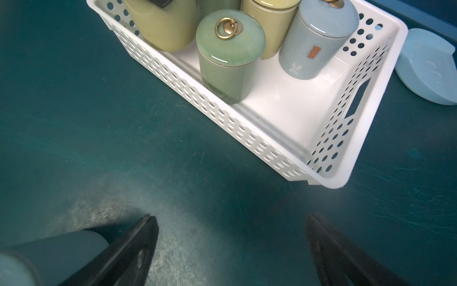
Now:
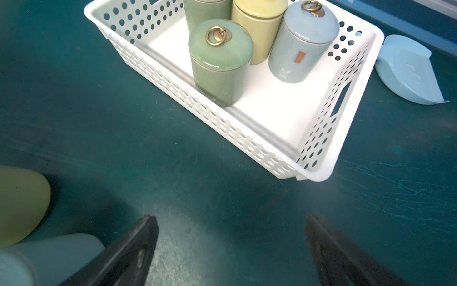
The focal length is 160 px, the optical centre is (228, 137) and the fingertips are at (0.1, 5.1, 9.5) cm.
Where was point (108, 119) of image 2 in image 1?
[112, 114]
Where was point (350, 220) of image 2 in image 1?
[360, 226]
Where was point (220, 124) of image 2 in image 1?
[227, 122]
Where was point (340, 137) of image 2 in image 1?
[358, 141]
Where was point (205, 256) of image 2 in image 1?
[210, 258]
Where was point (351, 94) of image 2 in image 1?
[370, 94]
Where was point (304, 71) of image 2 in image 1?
[317, 67]
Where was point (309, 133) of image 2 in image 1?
[320, 133]
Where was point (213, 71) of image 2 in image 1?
[222, 66]
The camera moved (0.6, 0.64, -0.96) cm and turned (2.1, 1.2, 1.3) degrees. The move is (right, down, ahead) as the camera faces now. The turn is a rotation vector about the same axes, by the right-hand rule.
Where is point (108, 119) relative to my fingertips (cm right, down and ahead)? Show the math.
Same point in image 1: (112, 114)
Lens distortion: small
Without the rotation = (112, 114) rotated by (-2.1, -1.2, -1.3) degrees = (107, 122)
Shift in y = 122 - 119 = 3 px, too small to triangulate
Depth by eye ~ 24.1 cm
Right of the camera ~ -18.1 cm
Down from the camera ~ -2.5 cm
Offset = (right, down, depth) - fingertips = (-18.1, -2.5, 24.1) - (0.1, 5.1, 9.5) = (-18.2, -7.6, 14.6) cm
Would closing now pinch that exact spot? no
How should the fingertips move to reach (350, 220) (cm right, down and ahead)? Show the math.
Same point in image 1: (360, 226)
Lens distortion: small
Without the rotation = (360, 226) rotated by (-2.1, -1.2, -1.3) degrees = (359, 229)
Shift in x = 359 - 350 = 9 px, too small to triangulate
Depth by eye ~ 22.5 cm
Right of the camera ~ 17.1 cm
Down from the camera ~ 11.0 cm
Offset = (right, down, depth) - fingertips = (17.1, 11.0, 22.5) - (0.1, 5.1, 9.5) = (17.0, 5.9, 13.0) cm
Would closing now pinch that exact spot? no
